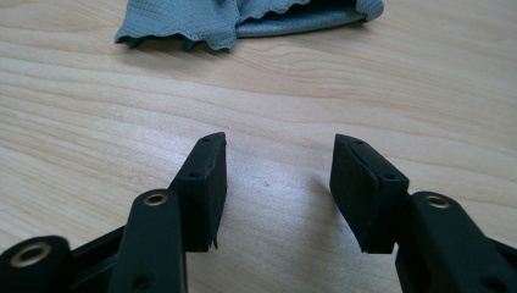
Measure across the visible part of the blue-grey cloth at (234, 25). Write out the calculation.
Actual span ≈ 12.5 cm
Edges: (122, 25), (340, 25)
Apparent span = 340 − 122 = 218 px
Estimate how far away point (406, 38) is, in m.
0.168
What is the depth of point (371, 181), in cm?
7.0
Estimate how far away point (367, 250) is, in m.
0.074
